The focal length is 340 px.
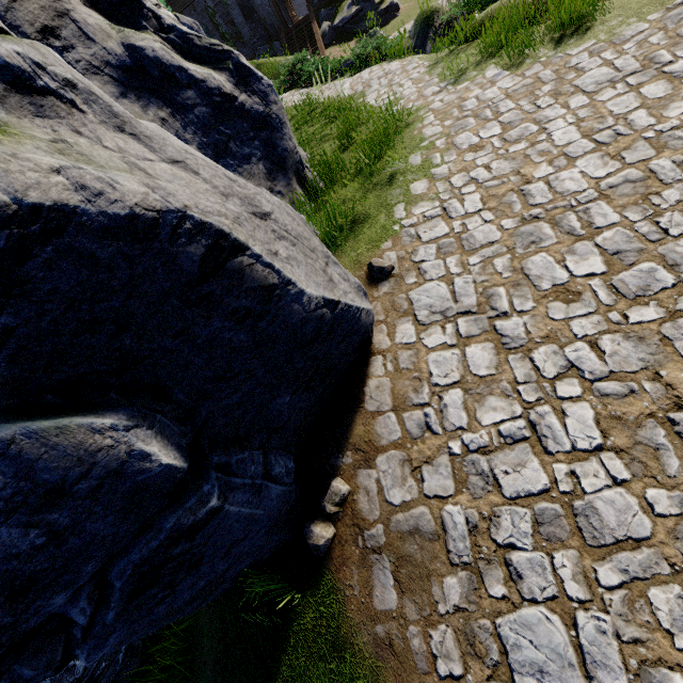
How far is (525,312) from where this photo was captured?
3.20 meters

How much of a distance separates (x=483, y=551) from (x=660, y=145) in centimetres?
431

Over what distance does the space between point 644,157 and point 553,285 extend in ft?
5.90

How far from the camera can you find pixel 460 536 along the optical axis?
8.59 ft

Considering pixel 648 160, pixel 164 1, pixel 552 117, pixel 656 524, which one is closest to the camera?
pixel 656 524

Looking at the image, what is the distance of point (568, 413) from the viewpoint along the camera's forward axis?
105 inches

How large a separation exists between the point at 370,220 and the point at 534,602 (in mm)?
4255

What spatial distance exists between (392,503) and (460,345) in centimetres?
156

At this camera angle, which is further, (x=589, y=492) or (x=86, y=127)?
(x=589, y=492)

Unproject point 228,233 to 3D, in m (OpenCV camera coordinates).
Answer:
(-0.61, -0.58, 1.84)

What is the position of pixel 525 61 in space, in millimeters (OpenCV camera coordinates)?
(3005, -4573, 5574)

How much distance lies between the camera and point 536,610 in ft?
7.45

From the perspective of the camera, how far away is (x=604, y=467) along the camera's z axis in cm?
243

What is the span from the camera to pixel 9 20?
127 inches

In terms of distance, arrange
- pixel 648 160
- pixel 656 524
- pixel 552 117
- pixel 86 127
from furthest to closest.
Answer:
pixel 552 117 → pixel 648 160 → pixel 656 524 → pixel 86 127

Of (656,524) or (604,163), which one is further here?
(604,163)

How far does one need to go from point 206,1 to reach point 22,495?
155 ft

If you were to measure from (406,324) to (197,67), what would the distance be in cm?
403

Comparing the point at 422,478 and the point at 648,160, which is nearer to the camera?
the point at 422,478

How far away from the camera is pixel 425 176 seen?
484 cm

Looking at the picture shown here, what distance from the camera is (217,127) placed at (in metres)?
4.32

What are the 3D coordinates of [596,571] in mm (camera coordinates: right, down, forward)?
(1658, 1498, 2225)

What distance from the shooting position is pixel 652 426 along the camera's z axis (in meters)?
2.43
